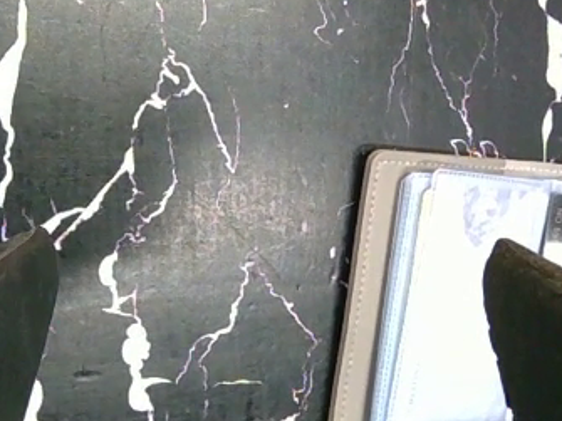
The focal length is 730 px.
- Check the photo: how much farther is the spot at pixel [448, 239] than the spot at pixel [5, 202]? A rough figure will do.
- Around 2 inches, I think.
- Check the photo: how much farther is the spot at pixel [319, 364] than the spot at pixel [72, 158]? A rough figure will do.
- Around 2 inches, I think.
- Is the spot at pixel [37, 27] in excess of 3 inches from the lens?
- yes
